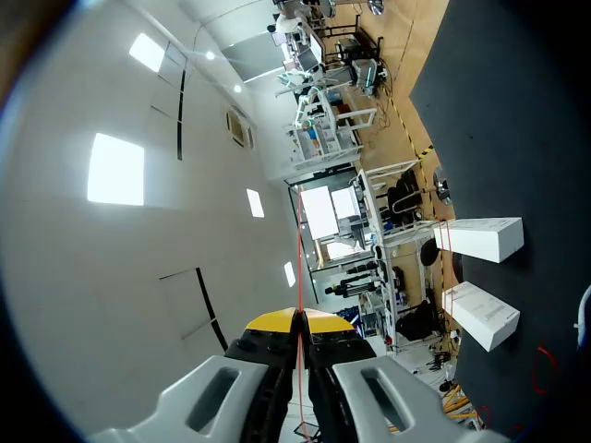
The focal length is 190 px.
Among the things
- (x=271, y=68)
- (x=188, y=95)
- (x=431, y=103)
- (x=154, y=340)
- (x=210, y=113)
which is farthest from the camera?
(x=271, y=68)

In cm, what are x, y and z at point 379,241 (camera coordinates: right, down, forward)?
(82.5, 16.1, 189.9)

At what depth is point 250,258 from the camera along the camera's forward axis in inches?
124.91

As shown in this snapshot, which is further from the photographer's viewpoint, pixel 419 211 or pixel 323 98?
pixel 323 98

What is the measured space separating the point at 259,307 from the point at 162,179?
2.379 m

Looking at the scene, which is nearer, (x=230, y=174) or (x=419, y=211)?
(x=419, y=211)

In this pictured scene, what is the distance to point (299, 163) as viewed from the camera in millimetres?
4474

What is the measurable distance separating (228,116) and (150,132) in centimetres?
237.0

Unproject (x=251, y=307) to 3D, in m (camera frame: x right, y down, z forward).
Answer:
(-0.741, 1.248, 2.717)

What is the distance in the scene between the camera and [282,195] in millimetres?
6085

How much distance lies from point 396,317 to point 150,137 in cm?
333.9

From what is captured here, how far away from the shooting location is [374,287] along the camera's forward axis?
3.840m

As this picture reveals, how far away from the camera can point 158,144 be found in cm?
152.3

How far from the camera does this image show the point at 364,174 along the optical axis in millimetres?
1900

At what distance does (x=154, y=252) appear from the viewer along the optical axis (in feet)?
4.384

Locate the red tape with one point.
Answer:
(299,257)

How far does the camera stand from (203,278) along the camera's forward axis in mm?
1906

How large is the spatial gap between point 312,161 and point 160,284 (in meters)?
4.105
